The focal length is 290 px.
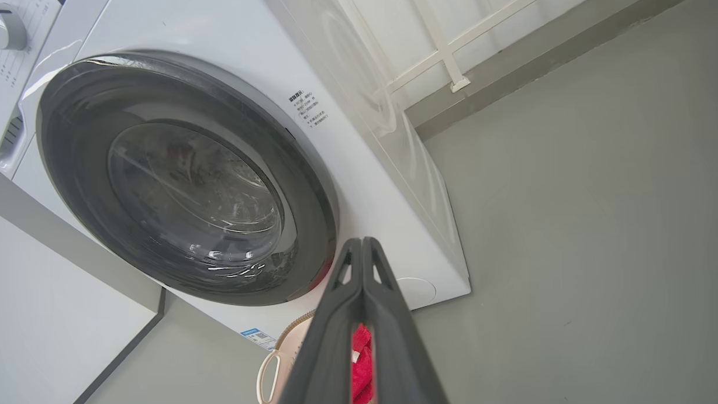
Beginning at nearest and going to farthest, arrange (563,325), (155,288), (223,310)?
(563,325) < (223,310) < (155,288)

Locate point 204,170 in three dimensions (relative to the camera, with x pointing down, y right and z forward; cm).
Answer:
(-5.0, -24.4, 44.7)

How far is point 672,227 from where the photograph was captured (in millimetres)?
416

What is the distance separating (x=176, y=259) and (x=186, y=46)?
383mm

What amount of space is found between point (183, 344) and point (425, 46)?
4.815ft

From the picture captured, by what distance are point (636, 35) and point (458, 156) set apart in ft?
2.072

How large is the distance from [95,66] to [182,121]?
0.355ft

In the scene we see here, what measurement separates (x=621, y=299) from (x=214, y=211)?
0.646 m

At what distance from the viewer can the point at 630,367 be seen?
13.33 inches

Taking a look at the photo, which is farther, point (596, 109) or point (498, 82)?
point (498, 82)

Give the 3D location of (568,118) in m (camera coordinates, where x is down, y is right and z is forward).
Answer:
(-0.220, 0.550, 0.743)

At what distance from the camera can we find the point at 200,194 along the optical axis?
1.583ft

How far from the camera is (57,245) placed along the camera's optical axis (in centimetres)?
110.4

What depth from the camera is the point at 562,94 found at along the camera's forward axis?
2.740 ft

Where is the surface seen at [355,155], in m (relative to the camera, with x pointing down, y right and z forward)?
(-0.062, -0.003, 0.386)

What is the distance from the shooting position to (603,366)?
1.167 feet

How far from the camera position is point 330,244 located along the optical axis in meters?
0.430

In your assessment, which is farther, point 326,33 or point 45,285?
point 45,285

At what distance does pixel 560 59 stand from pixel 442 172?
0.557 m

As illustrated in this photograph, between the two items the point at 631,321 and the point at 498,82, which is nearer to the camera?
the point at 631,321

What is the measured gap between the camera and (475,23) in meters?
1.009

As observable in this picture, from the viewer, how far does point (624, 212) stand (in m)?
0.480

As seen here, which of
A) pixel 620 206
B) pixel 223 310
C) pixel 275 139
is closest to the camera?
pixel 275 139
